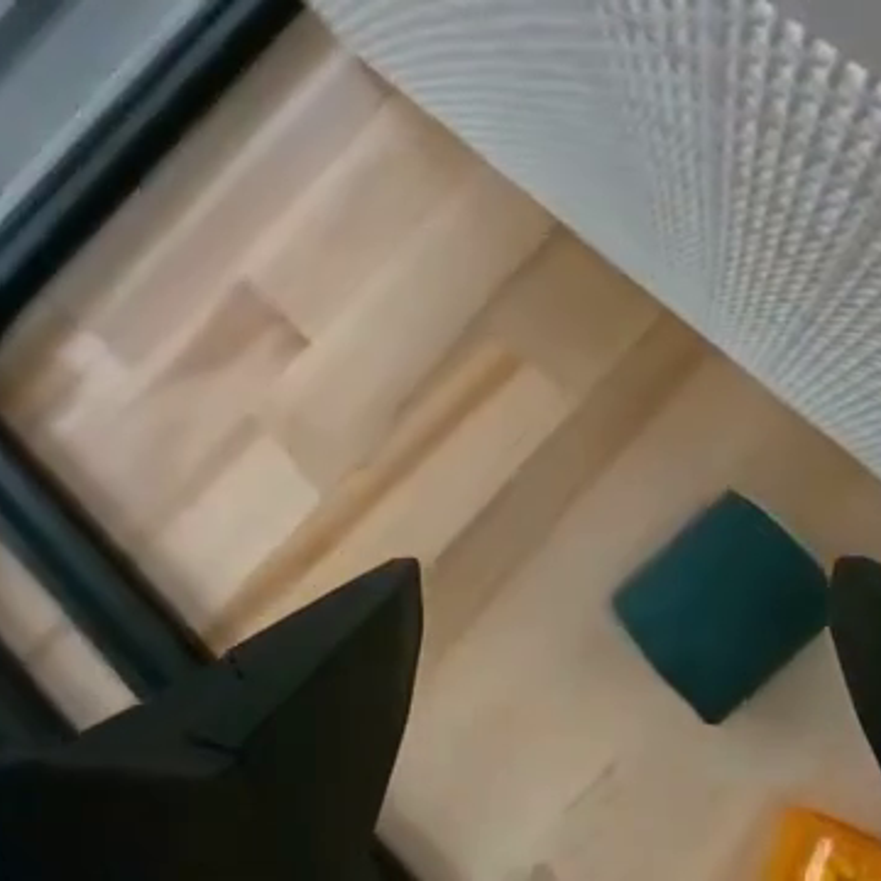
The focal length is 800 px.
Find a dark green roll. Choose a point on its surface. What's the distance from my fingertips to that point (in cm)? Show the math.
Where the fingertips would meet: at (631, 587), depth: about 11.0 cm
Dark green roll: at (723, 605), depth: about 22.0 cm
Forward = object depth - fingertip depth = 22.0 - 11.0 = 11.0 cm
Right of the fingertips: about 3.6 cm
Down from the fingertips: about 2.5 cm
Straight-line distance = sqrt(forward^2 + right^2 + down^2) = sqrt(11.0^2 + 3.6^2 + 2.5^2) = 11.8 cm
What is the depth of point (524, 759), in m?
0.259
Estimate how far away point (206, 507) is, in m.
0.285
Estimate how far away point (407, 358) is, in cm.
27.8
